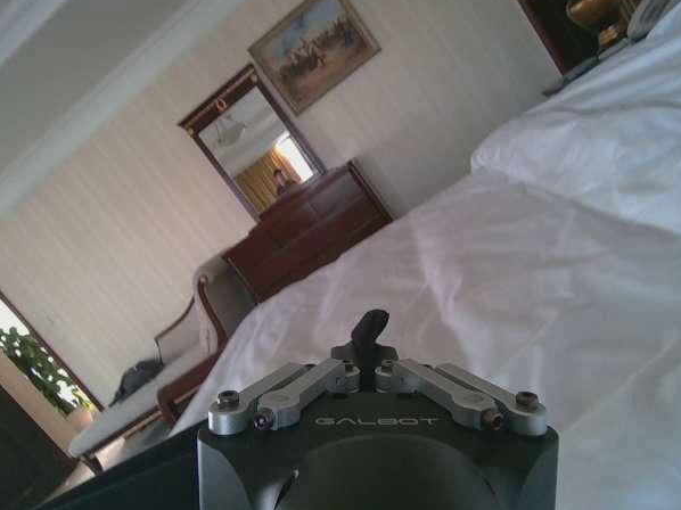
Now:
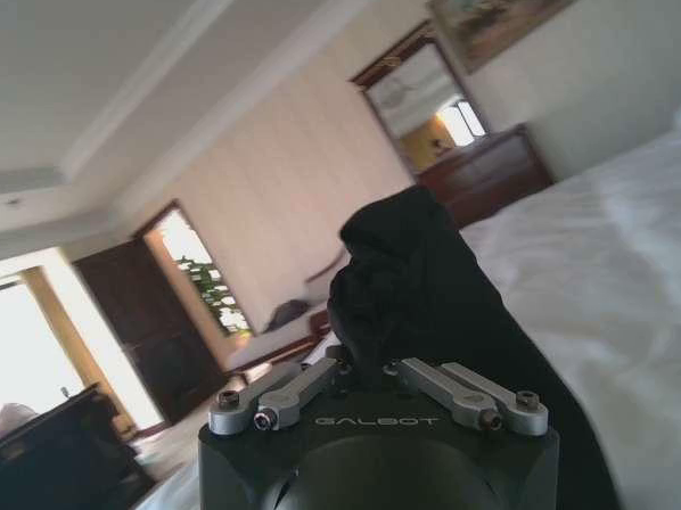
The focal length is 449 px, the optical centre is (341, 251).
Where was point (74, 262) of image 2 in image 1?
out of view
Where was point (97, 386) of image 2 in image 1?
out of view
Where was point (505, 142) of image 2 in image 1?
[338, 179]
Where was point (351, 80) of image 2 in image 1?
[179, 124]
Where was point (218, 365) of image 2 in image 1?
[61, 451]
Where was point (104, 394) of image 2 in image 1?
out of view
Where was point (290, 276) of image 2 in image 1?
[136, 334]
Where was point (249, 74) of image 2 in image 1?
[60, 120]
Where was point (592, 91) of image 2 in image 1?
[406, 128]
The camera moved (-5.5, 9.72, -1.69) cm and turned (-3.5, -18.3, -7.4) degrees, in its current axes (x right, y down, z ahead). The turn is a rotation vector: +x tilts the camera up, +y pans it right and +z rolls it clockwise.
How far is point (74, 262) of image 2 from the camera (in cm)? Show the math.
Match in image 1: out of view, so can't triangulate
Estimated depth: about 464.2 cm
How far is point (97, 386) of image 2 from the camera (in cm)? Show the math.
Match in image 1: out of view, so can't triangulate
Estimated depth: about 303.7 cm
